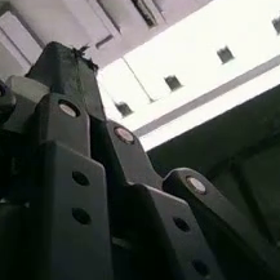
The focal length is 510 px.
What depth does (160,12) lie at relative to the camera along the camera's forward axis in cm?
32.9

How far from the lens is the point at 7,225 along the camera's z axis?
0.083m

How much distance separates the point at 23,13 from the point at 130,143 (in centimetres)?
21.9

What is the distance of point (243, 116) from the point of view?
1.399 metres

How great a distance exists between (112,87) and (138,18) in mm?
72

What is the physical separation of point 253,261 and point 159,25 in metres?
0.248

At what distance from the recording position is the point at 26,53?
0.328 m

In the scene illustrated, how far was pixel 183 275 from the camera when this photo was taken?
0.084 meters

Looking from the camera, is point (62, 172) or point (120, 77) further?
point (120, 77)

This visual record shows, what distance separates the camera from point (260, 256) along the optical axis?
0.363 feet

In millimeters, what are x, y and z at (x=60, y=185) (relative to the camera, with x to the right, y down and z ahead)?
(-14, 8, 88)

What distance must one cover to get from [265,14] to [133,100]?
0.105m

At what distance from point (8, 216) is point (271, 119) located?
4.516 feet

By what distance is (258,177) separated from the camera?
1.507m

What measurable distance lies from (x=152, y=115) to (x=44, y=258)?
1.055 feet

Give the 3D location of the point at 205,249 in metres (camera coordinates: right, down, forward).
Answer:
(0.011, 0.019, 0.096)

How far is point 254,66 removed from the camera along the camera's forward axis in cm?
37.9

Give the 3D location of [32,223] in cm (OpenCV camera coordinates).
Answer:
(-1.7, 1.4, 8.2)

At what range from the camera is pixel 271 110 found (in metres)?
1.399
